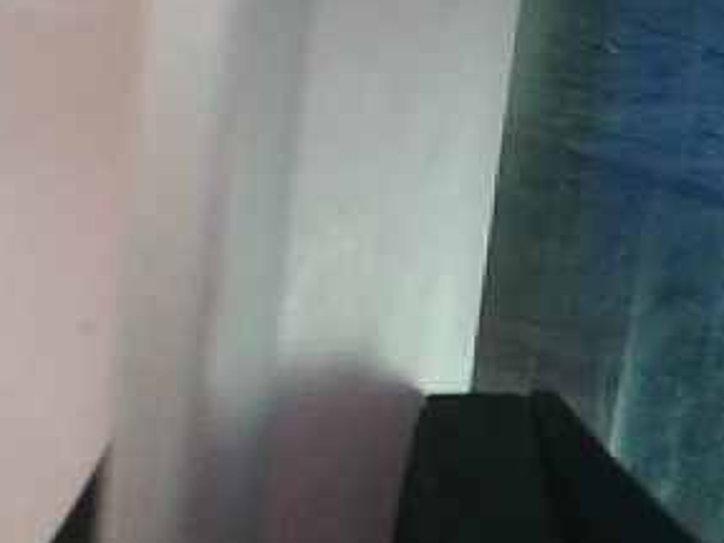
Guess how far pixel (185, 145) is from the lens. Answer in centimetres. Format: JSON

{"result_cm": 6.4}

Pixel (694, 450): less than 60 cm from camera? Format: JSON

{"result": true}

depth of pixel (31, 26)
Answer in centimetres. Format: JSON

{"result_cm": 20.8}

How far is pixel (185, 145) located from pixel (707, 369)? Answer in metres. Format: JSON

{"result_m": 0.273}

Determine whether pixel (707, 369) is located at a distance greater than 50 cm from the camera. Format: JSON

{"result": false}

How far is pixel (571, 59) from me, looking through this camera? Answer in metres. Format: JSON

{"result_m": 0.352}

